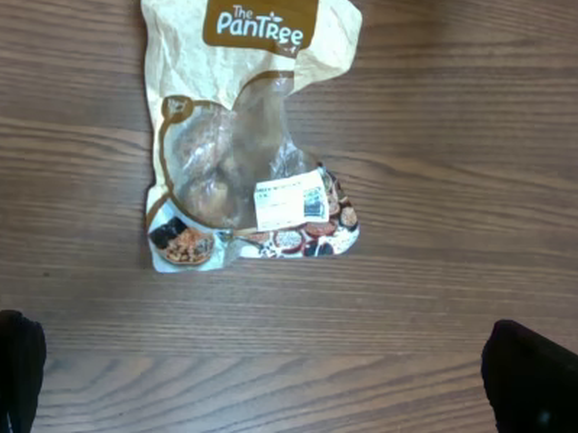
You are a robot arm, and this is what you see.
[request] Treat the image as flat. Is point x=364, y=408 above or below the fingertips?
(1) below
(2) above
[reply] 1
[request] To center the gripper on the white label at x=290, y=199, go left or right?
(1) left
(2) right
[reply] 2
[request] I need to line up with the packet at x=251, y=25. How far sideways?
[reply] left 0.4 cm
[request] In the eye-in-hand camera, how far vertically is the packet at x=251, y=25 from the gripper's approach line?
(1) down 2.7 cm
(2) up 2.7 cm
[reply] 2
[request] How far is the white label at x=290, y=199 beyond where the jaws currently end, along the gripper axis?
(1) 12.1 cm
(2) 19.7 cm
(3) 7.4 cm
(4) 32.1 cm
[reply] 2
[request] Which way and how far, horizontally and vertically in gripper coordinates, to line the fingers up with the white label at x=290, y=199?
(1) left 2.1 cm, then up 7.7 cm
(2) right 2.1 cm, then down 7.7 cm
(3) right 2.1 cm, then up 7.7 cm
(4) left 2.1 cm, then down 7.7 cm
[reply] 2
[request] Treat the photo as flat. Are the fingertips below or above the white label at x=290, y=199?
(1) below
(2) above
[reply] 1
